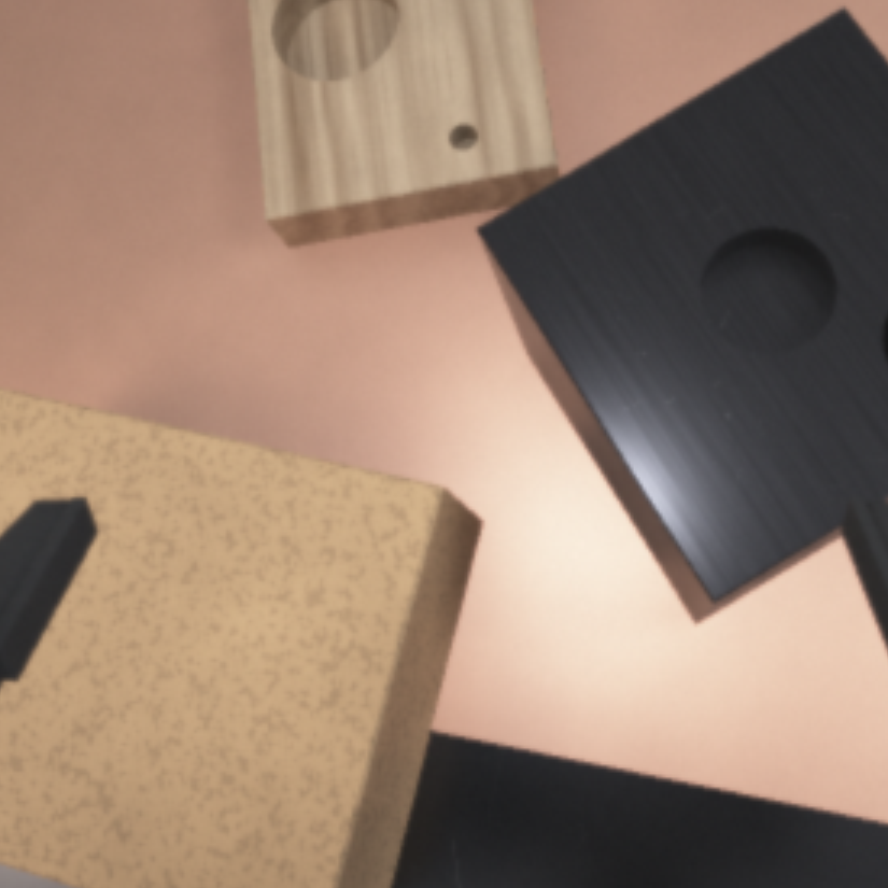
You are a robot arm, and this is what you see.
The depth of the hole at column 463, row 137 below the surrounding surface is 0.007m.
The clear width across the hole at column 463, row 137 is 0.007m.
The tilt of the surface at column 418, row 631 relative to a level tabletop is 89 deg.
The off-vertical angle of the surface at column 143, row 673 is 90 deg.
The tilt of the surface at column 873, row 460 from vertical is 90 deg.
